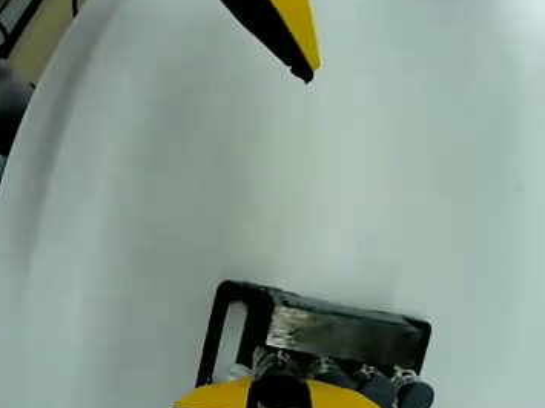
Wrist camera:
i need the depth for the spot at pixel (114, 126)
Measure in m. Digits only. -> 0.195
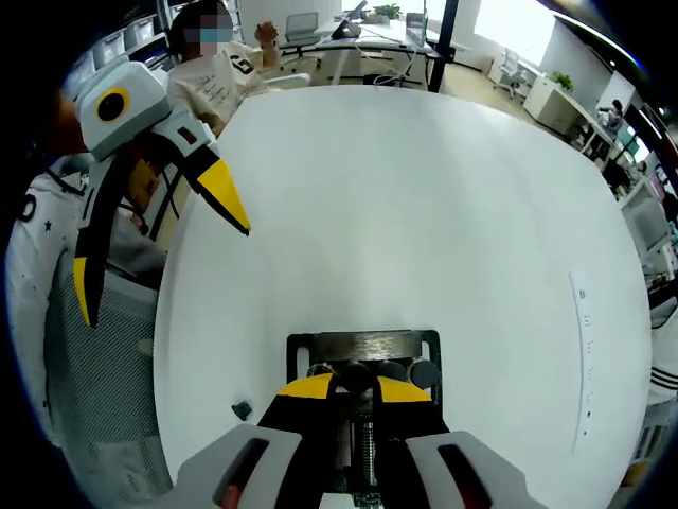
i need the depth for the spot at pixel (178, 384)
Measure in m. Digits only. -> 0.171
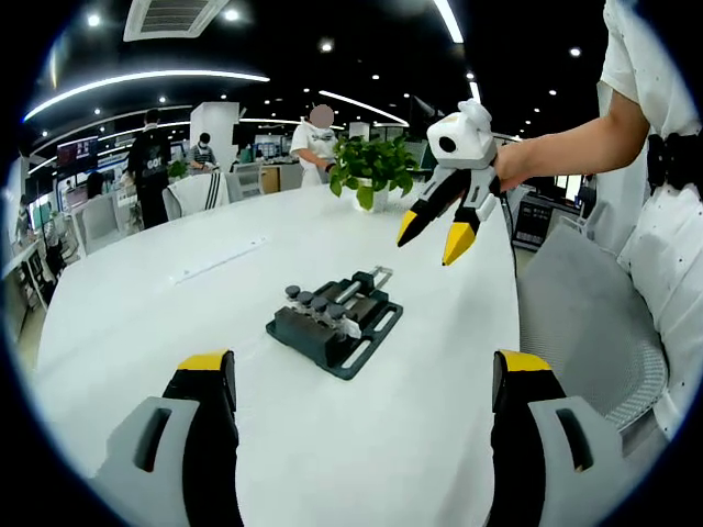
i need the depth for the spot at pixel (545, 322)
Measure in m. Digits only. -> 0.257
